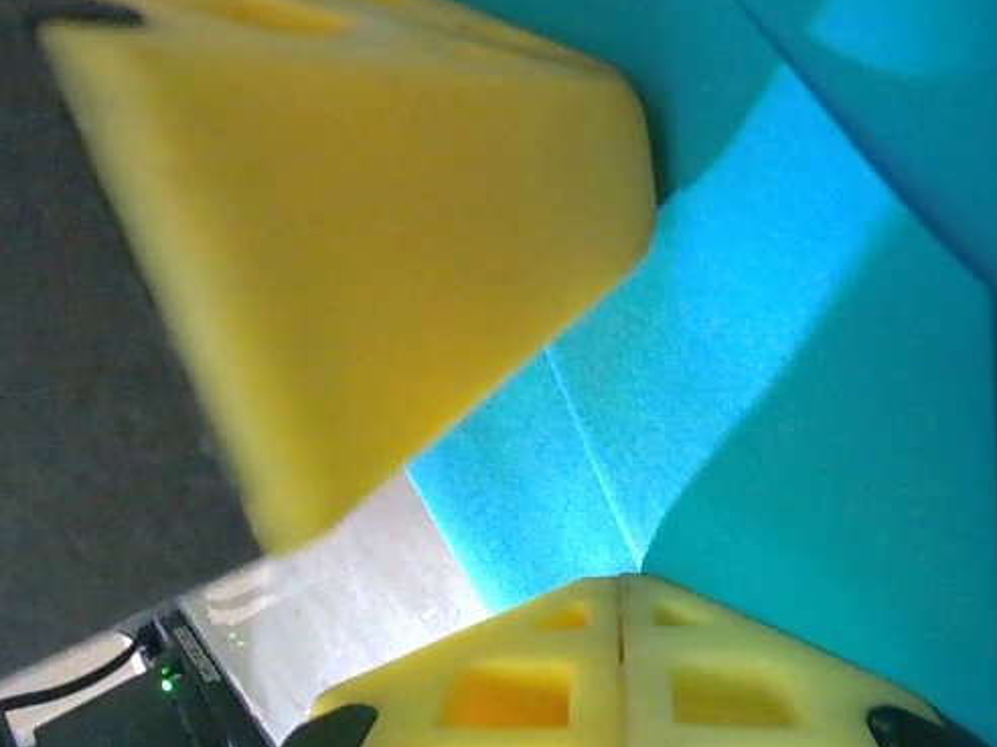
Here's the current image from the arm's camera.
[INFO] the paper @ (839, 375) observed depth: 6.2 cm
[INFO] horizontal and vertical gripper correction for the paper @ (839, 375): 1.6 cm to the right, 4.2 cm up
